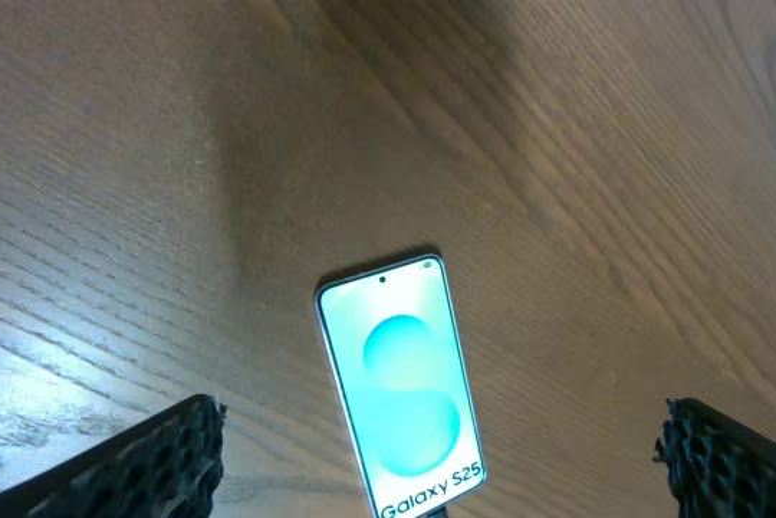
- L/R offset to the phone at x=387, y=321 from the tips? Roughly is fine. Tell me briefly.
- 0.03 m to the left or so.
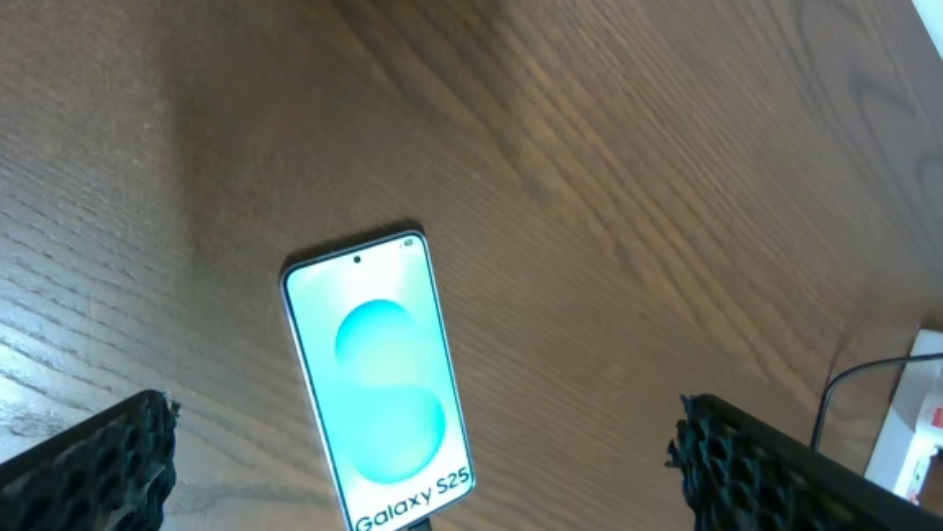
- L/R offset to the phone at x=362, y=307 from the tips? Roughly is fine. Tell me briefly.
- 0.03 m to the left or so.
